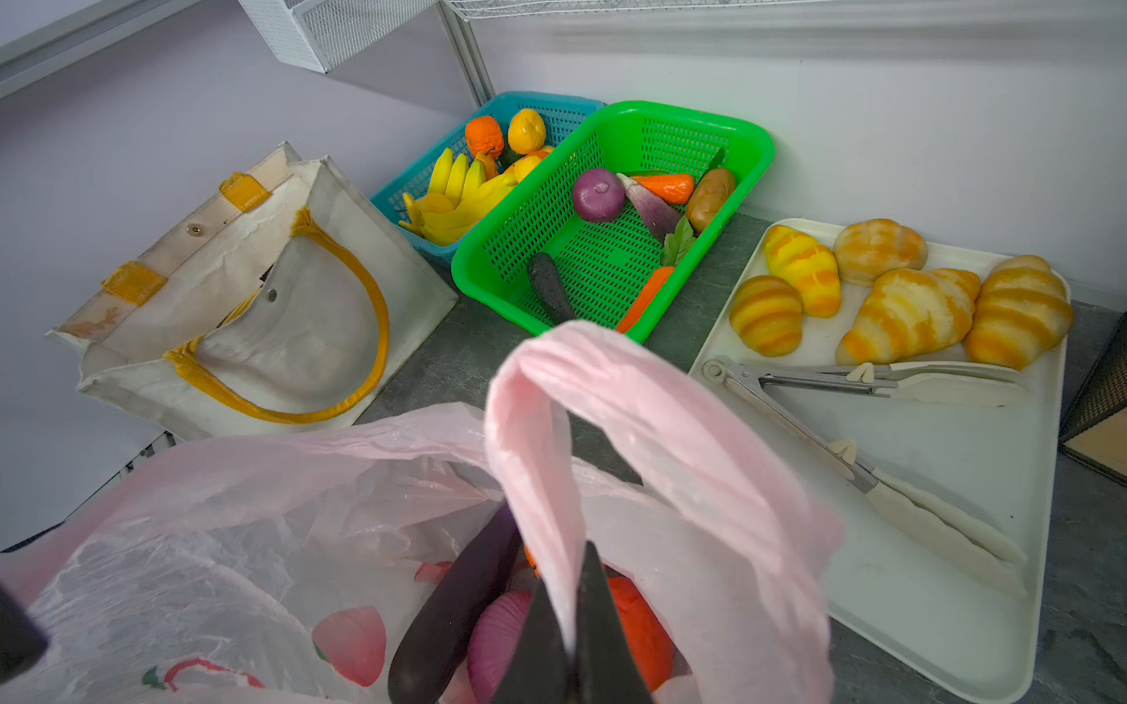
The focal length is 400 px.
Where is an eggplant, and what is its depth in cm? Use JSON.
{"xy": [428, 658], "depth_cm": 26.1}
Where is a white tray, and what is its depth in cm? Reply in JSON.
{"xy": [980, 456], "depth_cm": 31.8}
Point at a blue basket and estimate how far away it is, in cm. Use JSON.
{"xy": [565, 111], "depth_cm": 66.1}
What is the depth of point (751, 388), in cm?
36.1
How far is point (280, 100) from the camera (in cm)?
56.3
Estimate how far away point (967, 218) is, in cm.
41.3
